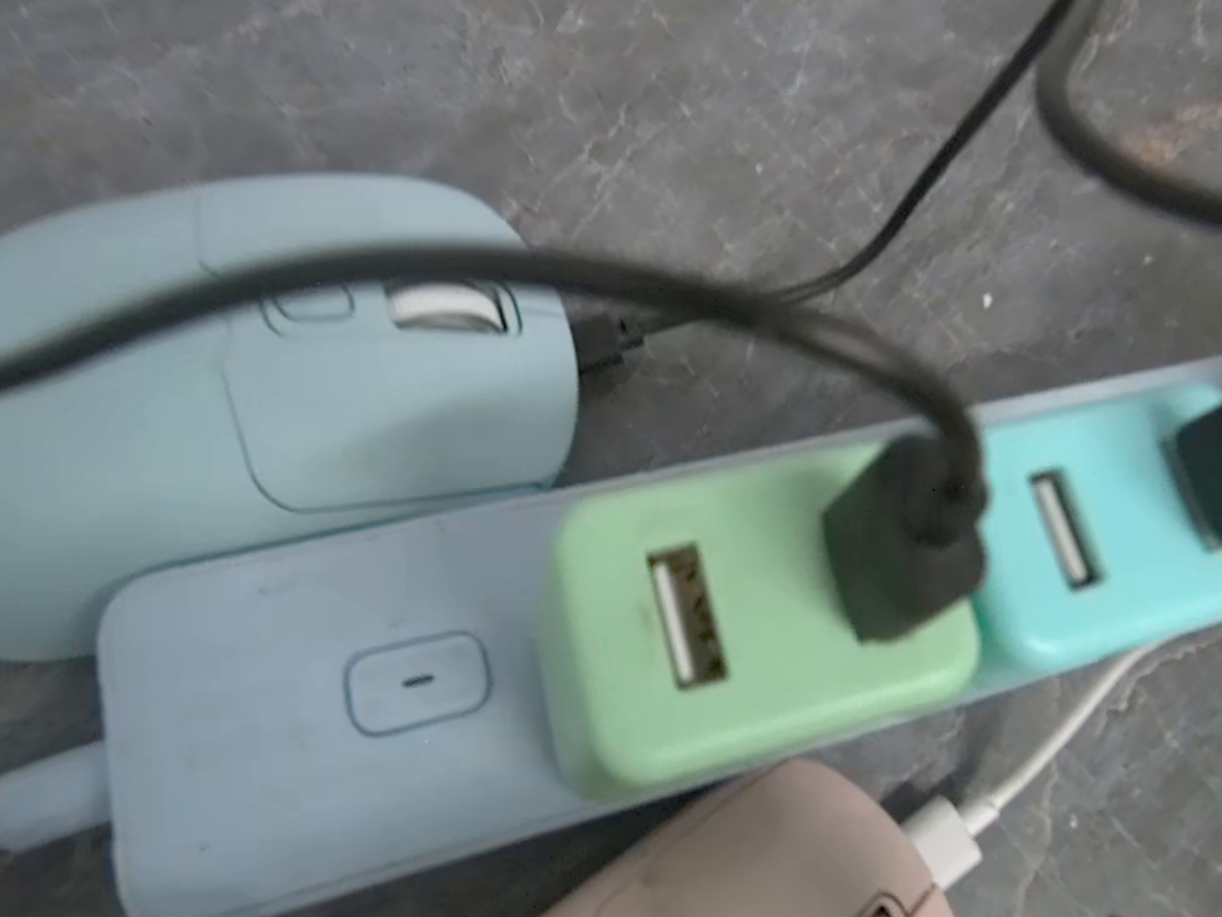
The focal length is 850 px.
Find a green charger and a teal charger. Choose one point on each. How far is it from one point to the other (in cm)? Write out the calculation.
Green charger: at (704, 656), depth ~ 7.7 cm
Teal charger: at (1105, 573), depth ~ 8.9 cm
Difference across the image ~ 4.3 cm
Depth difference = 8.9 - 7.7 = 1.2 cm
Straight-line distance = sqrt(difference across the image**2 + depth difference**2) = sqrt(4.3**2 + 1.2**2) = 4.5 cm
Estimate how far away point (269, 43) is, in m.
0.17
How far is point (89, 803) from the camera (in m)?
0.11
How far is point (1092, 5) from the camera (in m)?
0.22
